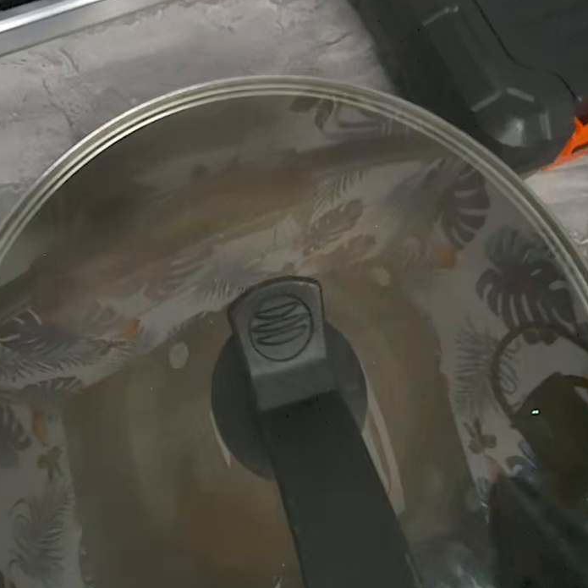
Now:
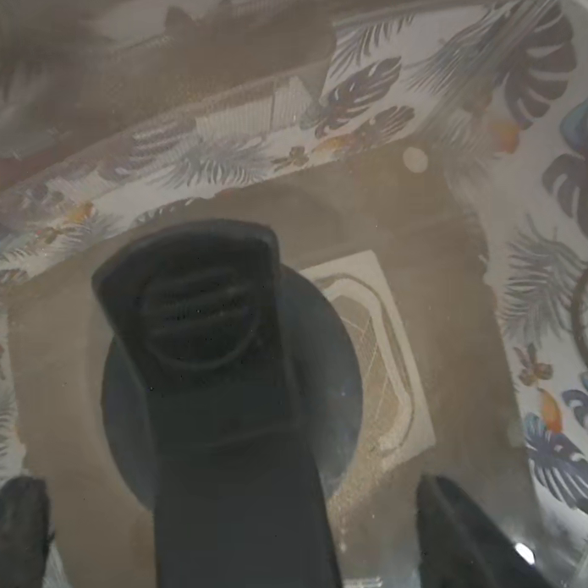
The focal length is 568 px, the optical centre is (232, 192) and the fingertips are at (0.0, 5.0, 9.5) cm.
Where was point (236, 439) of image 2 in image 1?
[310, 396]
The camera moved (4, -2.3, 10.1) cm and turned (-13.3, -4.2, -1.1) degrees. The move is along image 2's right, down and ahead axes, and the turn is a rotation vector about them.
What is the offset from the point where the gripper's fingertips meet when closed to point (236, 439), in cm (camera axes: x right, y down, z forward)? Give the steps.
In image 1: (310, 396)
Lens distortion: small
Without the rotation = (310, 396) rotated by (13.3, 4.2, 1.1) degrees = (345, 260)
Parallax in y = 260 - 439 = -179 px
Pixels from centre = 260 - 192 = 68 px
Depth = (focal length · move down - pixels from centre · move ahead) / parallax = (568 · (-2.3) - 68 · 10.1) / (-179) = (-1306.4 - 686.8) / (-179) = -1993.2 / (-179) = 11.1 cm
Right of the camera ≈ 0.1 cm
Down from the camera ≈ 4.6 cm
Offset = (right, down, depth) - fingertips = (0.1, 4.6, 11.1) - (0.0, 5.0, 9.5) = (0.1, -0.4, 1.6) cm
Between the fingers? no
